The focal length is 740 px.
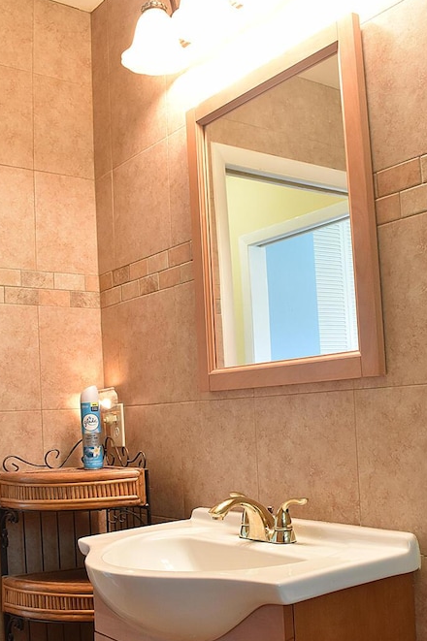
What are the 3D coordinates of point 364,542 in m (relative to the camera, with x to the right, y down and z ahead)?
(0.29, 0.43, 1.37)

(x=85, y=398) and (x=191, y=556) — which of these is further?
(x=85, y=398)

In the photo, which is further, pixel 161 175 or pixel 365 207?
pixel 161 175

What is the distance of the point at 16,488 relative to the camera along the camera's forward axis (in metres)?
1.94

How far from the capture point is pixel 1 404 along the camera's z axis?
2.14 metres

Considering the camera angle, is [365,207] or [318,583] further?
[365,207]

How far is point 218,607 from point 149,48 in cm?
138

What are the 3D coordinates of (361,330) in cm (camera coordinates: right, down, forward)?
(29, 2, 141)

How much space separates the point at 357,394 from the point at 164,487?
0.79 metres

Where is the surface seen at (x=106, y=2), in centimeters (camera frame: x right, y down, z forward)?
(-33, -100, 241)

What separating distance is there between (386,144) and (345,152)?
0.28 feet

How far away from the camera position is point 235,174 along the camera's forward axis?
1811mm

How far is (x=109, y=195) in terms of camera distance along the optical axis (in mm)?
2348

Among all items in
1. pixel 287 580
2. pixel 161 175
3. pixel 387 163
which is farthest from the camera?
pixel 161 175

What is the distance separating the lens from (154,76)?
212cm

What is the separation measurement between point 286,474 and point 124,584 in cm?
50

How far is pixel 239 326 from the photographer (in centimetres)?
176

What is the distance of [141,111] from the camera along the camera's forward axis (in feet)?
7.26

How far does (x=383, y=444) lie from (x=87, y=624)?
125 cm

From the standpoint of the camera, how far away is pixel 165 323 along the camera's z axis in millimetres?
2057

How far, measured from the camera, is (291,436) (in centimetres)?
160

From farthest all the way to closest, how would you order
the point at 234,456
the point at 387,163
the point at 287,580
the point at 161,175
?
the point at 161,175 > the point at 234,456 > the point at 387,163 > the point at 287,580

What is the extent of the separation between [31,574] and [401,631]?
1.21 metres
